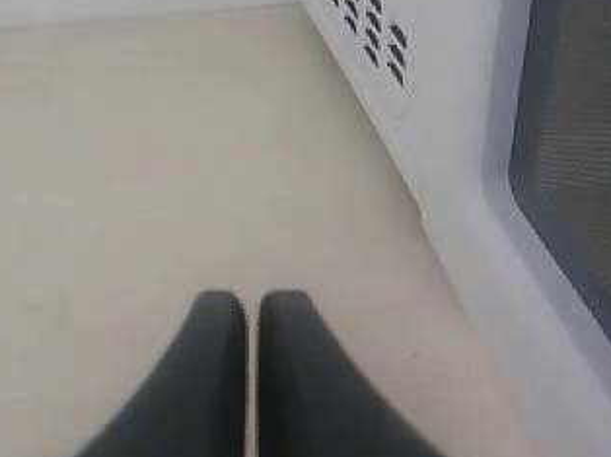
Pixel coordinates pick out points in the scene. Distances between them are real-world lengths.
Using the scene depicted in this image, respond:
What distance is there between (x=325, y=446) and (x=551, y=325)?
254 millimetres

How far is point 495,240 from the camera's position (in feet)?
1.190

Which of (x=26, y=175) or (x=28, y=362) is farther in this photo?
(x=26, y=175)

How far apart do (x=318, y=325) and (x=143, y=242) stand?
36.0cm

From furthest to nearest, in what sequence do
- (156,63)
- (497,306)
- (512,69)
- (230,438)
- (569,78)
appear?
1. (156,63)
2. (497,306)
3. (512,69)
4. (569,78)
5. (230,438)

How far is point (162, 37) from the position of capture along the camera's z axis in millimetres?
638

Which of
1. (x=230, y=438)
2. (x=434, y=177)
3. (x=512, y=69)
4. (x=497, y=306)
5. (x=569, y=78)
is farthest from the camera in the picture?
(x=434, y=177)

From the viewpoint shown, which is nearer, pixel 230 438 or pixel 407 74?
pixel 230 438

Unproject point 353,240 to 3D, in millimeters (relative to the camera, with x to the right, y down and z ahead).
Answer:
(23, 5, 458)

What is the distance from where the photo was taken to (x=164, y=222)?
1.539 ft

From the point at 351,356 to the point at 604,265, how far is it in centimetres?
13.3

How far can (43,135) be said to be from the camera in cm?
53.7

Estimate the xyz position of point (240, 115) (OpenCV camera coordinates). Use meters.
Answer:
(-0.038, -0.066, 0.554)

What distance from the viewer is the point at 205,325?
0.346 feet

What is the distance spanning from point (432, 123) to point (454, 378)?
4.18 inches

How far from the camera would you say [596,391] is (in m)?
0.296

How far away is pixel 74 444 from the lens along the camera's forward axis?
1.180 feet

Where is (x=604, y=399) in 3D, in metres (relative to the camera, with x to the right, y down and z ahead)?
(0.087, 0.050, 0.293)

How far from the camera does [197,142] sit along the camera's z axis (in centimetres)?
53.1

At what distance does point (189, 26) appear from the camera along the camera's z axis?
65.2 cm

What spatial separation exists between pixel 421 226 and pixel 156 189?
0.448ft

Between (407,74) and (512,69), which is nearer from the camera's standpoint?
(512,69)

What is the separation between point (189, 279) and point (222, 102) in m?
0.165
